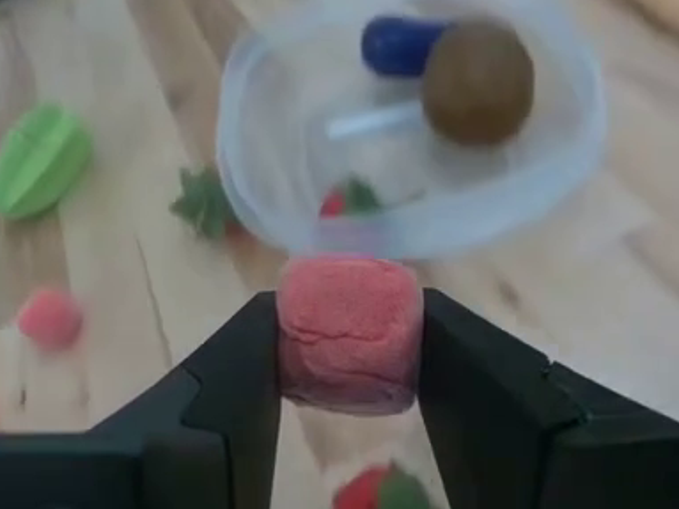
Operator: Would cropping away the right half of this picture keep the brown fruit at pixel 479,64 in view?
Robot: no
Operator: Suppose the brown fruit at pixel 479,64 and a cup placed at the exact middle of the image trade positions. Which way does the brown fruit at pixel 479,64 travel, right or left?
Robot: left
